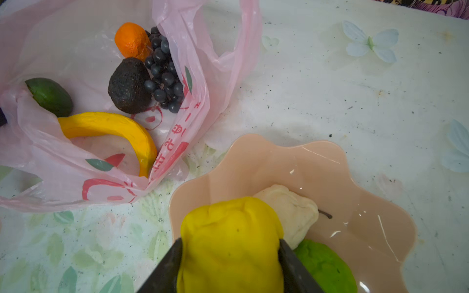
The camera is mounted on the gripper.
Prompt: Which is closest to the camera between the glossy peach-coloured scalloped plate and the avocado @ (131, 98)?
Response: the glossy peach-coloured scalloped plate

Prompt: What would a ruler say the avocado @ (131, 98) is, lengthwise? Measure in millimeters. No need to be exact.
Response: 81 millimetres

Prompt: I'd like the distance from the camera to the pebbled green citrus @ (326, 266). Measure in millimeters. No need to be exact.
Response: 152 millimetres

